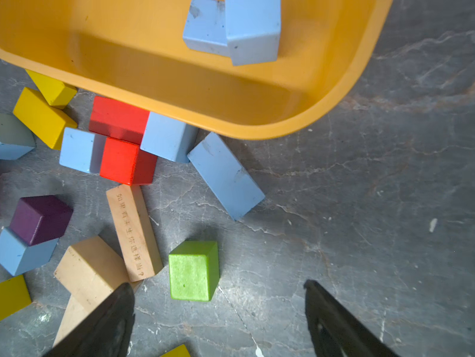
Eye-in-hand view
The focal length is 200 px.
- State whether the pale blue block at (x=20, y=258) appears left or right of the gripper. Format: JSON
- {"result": "left"}
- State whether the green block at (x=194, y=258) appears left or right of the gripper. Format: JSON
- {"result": "left"}
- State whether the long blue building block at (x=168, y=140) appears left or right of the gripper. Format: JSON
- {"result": "left"}
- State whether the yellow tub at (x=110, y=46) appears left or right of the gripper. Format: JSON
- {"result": "left"}
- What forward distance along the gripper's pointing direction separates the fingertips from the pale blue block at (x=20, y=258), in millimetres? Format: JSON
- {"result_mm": 61}
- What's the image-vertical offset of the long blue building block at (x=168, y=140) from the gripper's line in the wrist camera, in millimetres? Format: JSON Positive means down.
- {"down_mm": -46}
